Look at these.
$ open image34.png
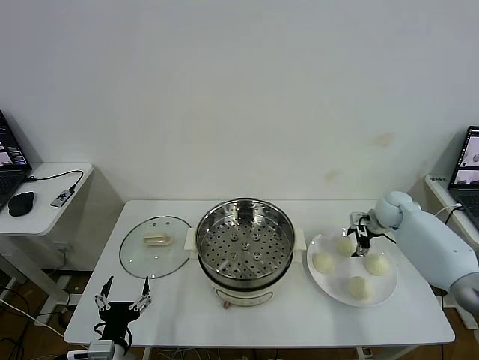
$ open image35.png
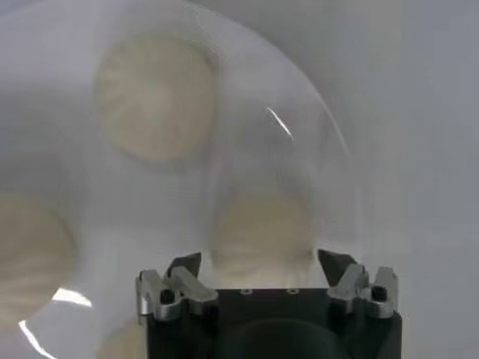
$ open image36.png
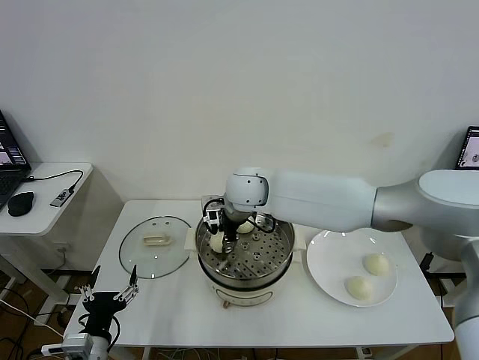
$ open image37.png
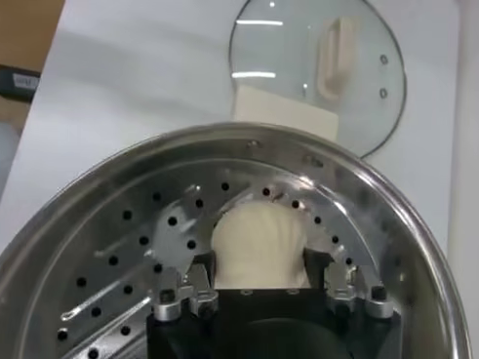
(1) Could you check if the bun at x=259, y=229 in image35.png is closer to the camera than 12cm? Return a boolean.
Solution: false
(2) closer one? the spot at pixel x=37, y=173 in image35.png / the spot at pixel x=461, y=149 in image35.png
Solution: spot at pixel x=37, y=173 in image35.png
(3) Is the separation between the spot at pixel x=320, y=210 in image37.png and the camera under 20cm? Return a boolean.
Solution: false
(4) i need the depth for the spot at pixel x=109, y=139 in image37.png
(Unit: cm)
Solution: 40.2
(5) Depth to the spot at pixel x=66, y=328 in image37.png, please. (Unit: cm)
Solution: 22.0
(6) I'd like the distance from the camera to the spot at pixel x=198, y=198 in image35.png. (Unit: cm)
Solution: 23.6
